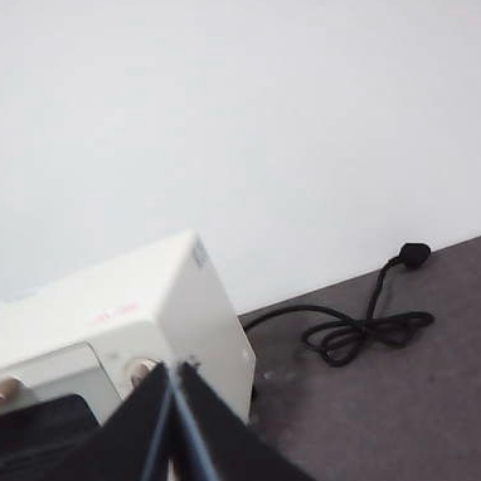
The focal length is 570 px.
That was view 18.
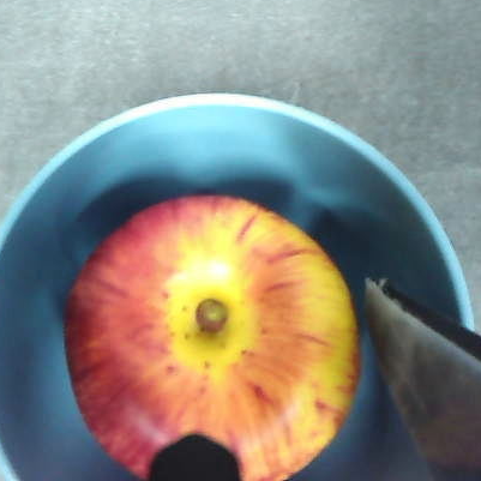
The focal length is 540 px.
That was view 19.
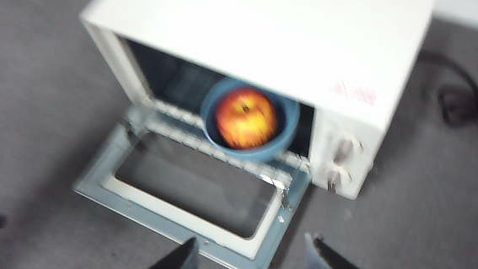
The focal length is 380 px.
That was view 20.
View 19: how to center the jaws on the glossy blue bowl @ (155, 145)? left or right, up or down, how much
0.009 m to the left and 0.028 m up
